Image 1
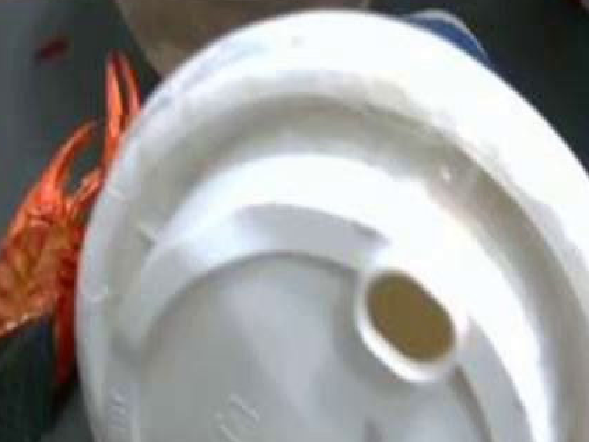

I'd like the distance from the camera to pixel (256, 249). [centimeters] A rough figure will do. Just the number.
8
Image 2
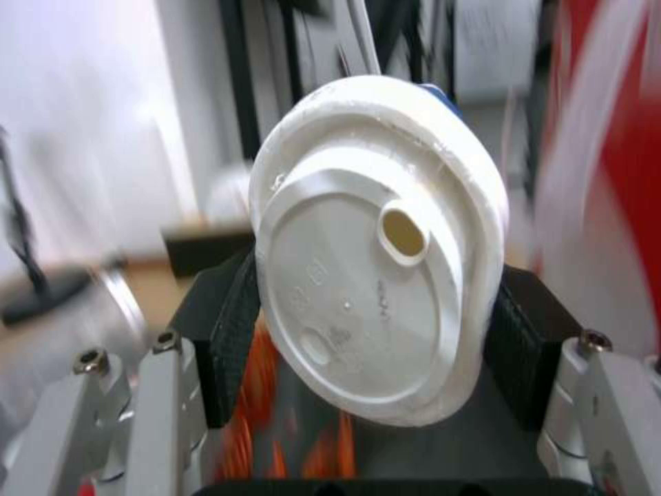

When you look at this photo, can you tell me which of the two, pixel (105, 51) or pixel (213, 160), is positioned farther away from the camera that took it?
pixel (213, 160)
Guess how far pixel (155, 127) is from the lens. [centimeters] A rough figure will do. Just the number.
65
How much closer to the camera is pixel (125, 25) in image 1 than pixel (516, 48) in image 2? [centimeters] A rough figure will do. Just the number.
186
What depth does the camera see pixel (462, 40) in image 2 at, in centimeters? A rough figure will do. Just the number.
222
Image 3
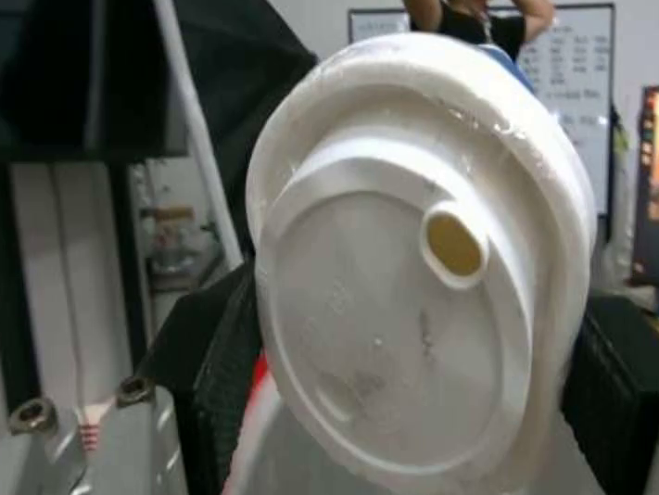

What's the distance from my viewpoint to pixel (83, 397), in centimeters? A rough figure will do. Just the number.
105
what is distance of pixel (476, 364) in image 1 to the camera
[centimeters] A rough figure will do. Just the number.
8
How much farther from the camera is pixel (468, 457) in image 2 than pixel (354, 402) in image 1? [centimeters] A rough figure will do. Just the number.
21
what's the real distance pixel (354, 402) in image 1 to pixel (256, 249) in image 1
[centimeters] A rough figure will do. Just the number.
2
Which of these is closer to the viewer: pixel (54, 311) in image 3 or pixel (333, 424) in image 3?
pixel (333, 424) in image 3
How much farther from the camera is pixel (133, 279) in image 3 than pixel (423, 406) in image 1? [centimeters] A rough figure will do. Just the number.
123
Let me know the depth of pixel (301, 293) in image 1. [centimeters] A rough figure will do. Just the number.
8
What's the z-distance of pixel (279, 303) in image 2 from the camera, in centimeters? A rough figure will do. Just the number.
12
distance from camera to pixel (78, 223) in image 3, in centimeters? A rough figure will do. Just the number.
103
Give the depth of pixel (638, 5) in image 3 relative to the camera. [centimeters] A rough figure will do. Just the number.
259
